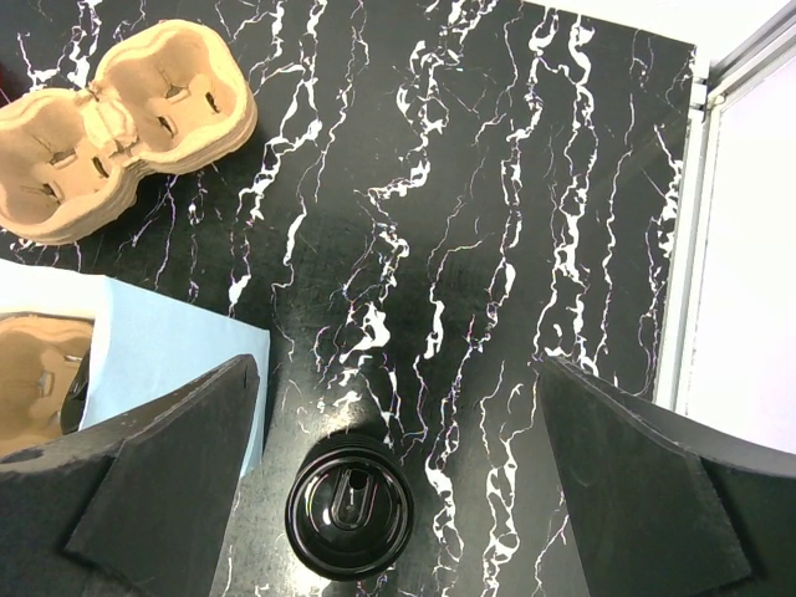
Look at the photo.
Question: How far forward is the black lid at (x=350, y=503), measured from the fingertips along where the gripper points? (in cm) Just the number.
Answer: 3.4

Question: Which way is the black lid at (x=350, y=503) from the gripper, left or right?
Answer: left

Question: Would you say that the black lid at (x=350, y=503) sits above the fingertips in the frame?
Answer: no

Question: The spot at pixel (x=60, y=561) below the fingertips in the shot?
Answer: yes

